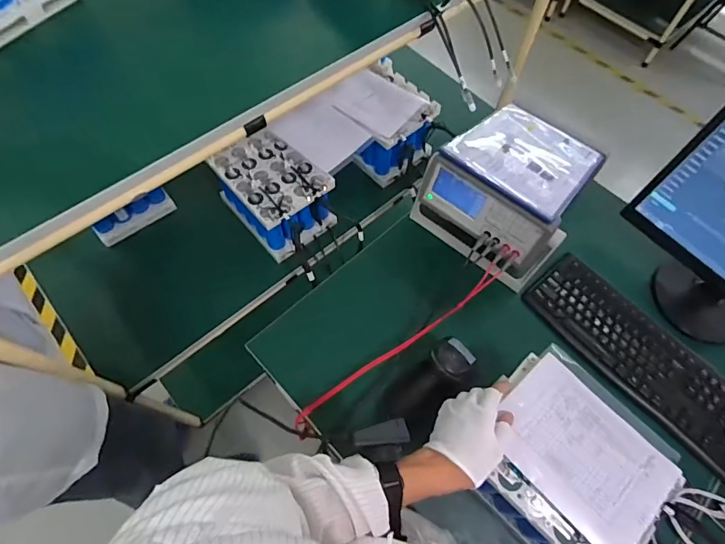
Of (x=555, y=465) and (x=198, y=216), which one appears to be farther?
(x=198, y=216)

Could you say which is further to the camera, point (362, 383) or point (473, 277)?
point (473, 277)

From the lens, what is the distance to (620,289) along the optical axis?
0.88 m

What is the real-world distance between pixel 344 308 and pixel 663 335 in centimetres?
58.4

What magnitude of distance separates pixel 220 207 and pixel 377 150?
42.3cm

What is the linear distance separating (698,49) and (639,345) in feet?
7.13

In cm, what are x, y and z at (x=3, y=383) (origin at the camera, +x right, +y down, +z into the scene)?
(-44.5, 13.8, 54.2)

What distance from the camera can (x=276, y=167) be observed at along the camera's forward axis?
0.92 m

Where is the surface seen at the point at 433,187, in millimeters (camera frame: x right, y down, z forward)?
(128, -152, 762)

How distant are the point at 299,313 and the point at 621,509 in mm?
559

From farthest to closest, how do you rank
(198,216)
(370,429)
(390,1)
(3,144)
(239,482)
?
(198,216), (390,1), (3,144), (370,429), (239,482)

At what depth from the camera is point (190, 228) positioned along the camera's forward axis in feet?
3.53

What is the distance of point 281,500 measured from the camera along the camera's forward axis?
36.1cm

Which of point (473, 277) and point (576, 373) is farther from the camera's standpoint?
point (473, 277)

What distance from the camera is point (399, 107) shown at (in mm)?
989

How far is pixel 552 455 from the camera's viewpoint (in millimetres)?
537

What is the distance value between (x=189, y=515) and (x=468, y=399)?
0.37m

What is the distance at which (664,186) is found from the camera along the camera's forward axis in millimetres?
722

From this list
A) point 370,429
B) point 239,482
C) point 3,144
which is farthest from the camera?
point 3,144

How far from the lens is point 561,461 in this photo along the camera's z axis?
53.3cm

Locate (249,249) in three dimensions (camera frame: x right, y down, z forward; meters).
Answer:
(-0.307, -0.060, 1.163)

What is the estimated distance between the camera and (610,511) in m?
0.50

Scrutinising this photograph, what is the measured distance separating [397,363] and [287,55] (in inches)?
22.24
